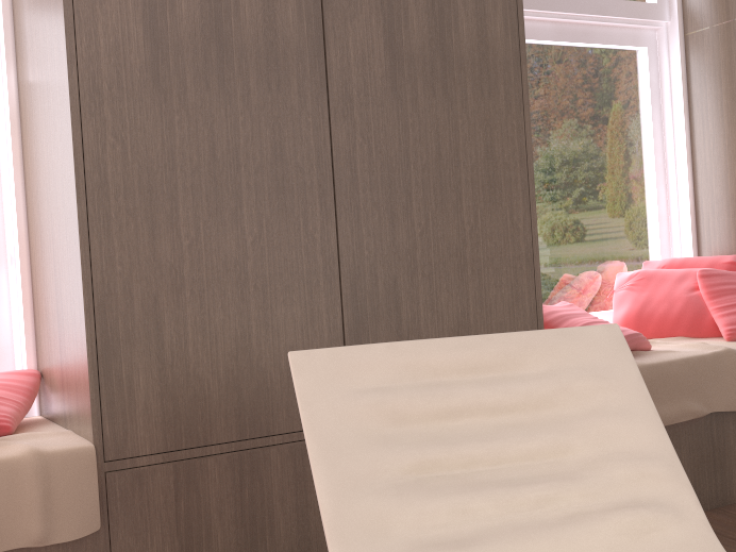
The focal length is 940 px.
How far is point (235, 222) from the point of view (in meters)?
2.41

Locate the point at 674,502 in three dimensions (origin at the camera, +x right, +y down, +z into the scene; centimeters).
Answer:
(55, 41, 174)

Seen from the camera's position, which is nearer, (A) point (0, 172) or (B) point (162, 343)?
(B) point (162, 343)

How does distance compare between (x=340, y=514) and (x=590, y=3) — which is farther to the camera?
(x=590, y=3)

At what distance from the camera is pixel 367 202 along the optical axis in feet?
8.59

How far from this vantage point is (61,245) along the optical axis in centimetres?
236

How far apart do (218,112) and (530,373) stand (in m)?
1.07

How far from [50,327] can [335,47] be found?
109 centimetres

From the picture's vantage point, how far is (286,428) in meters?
2.47

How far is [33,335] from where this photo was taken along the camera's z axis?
2717 millimetres

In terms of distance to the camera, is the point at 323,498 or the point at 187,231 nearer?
the point at 323,498

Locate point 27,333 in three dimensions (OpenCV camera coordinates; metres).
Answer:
(-1.00, 0.17, 2.71)

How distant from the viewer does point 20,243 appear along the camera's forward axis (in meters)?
2.70

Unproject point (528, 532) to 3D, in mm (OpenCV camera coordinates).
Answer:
(279, 448, 1672)

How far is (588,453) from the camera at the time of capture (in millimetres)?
1800

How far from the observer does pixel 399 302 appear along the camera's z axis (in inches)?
105

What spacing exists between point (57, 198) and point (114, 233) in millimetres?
233

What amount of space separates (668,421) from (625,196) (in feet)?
4.16

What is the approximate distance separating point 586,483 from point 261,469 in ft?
3.18

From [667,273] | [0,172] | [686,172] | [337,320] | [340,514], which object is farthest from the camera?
[686,172]

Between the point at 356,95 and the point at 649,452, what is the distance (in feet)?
4.21

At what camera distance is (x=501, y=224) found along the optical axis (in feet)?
9.37

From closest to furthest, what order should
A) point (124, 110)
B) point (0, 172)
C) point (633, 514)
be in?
point (633, 514) → point (124, 110) → point (0, 172)
